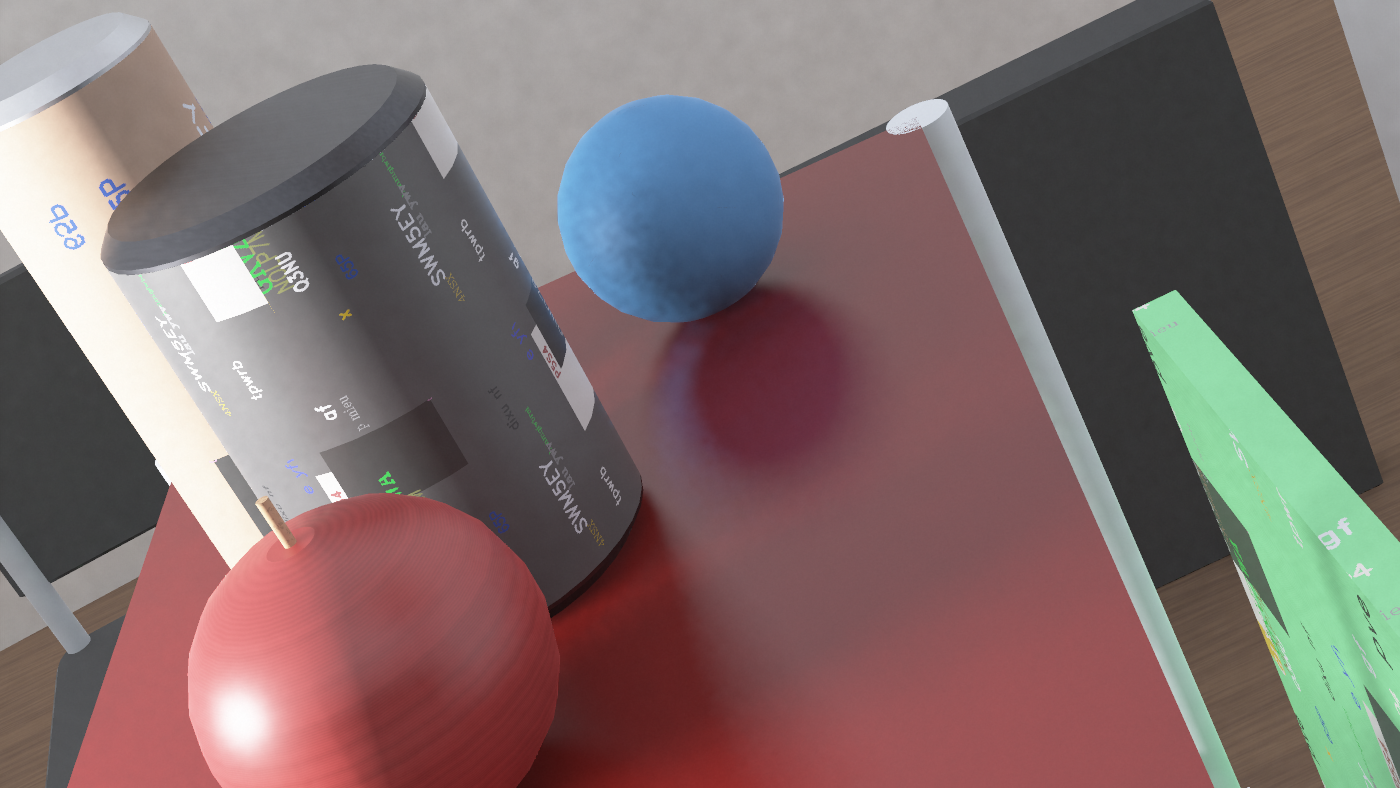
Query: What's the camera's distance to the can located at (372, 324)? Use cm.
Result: I'd say 40.4 cm.
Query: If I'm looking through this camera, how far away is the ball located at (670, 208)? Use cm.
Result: Roughly 49.7 cm from the viewpoint.
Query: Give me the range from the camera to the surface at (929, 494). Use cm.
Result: Around 41.8 cm.
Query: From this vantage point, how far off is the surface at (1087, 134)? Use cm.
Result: 204.4 cm from the camera.
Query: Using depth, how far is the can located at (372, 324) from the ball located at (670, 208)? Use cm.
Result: I get 11.3 cm.
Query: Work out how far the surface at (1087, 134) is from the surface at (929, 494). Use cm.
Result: Best guess: 168.3 cm.
